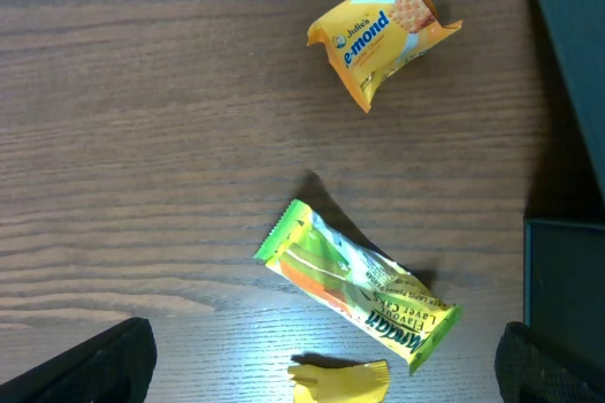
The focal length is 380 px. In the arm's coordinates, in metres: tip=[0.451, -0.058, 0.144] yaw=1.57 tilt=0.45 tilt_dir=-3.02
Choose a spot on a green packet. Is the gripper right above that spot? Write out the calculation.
Green packet: pixel (359, 282)
Where the gripper would land: (334, 264)
Error right in the image ~ 0.015 m
Error up in the image ~ -0.012 m
Image right, in the arm's axes = (cos(yaw), sin(yaw)) = (cos(1.57), sin(1.57)) = (0.001, 1.000)
Image up, in the arm's axes = (-sin(yaw), cos(yaw)) = (-1.000, 0.001)
Move = error right * image right + error up * image up = 0.015 * (0.001, 1.000) + (-0.012) * (-1.000, 0.001) = (0.012, 0.015) m
New position = tip + move = (0.451, -0.058) + (0.012, 0.015) = (0.463, -0.043) m
Distance to move = sqrt(0.012**2 + 0.015**2) = 0.019 m
Lined up (within 0.02 m)? 0.019 < 0.02, so yes
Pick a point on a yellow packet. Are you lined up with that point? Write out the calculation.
Yellow packet: pixel (334, 390)
Where the gripper would land: (334, 264)
Error right in the image ~ 0.001 m
Error up in the image ~ -0.079 m
Image right, in the arm's axes = (cos(yaw), sin(yaw)) = (cos(1.57), sin(1.57)) = (0.001, 1.000)
Image up, in the arm's axes = (-sin(yaw), cos(yaw)) = (-1.000, 0.001)
Move = error right * image right + error up * image up = 0.001 * (0.001, 1.000) + (-0.079) * (-1.000, 0.001) = (0.079, 0.001) m
New position = tip + move = (0.451, -0.058) + (0.079, 0.001) = (0.530, -0.057) m
Distance to move = sqrt(0.079**2 + 0.001**2) = 0.079 m
Lined up (within 0.02 m)? 0.079 >= 0.02, so no
